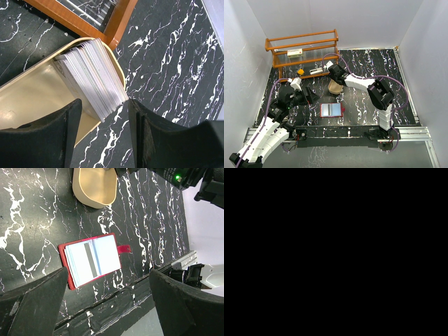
Operator: Next: the spot at pixel (185,316) or the spot at pixel (17,248), which is closer to the camera?
Robot: The spot at pixel (185,316)
Operator: I want to know how far the spot at pixel (175,181) is from the camera.
Robot: 0.197 m
Operator: farther from camera: the spot at pixel (133,199) or the spot at pixel (31,178)?
Robot: The spot at pixel (133,199)
Operator: I need to know which is nearer the camera, the spot at pixel (82,244) or the spot at pixel (24,213).
Robot: The spot at pixel (24,213)
Operator: The spot at pixel (133,199) from the spot at pixel (185,316), distance?
Robot: 0.429 m
Operator: how far apart the spot at pixel (175,181) and the spot at pixel (82,244)
Robot: 0.215 m
Operator: Estimate, in the real 3D scene, the distance from the spot at pixel (31,178) to the spot at pixel (17,248).
Robot: 0.138 m
